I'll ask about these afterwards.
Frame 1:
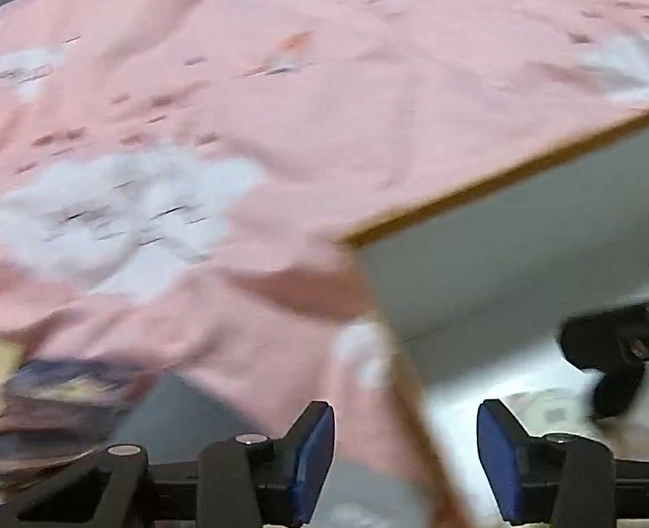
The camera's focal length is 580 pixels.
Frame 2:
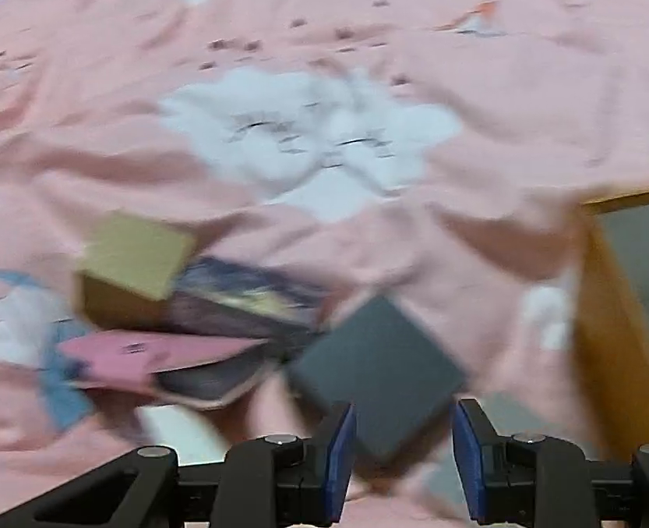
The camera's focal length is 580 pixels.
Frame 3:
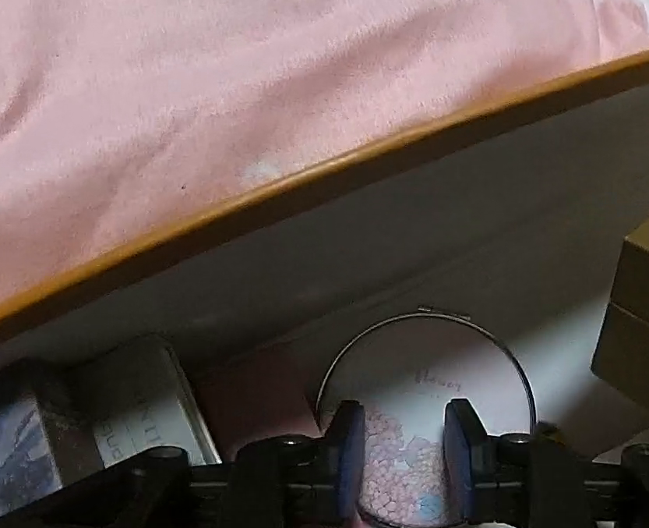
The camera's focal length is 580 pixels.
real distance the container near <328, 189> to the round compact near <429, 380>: 11.2 centimeters
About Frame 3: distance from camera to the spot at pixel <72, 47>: 17.9 centimeters
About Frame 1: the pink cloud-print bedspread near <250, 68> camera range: 60.4 centimeters
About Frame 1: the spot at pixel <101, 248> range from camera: 45.5 centimeters
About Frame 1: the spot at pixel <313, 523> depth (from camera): 29.5 centimeters
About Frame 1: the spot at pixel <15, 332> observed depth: 38.1 centimeters
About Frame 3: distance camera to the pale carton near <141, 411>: 12.8 centimeters
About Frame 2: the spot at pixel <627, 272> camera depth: 33.1 centimeters
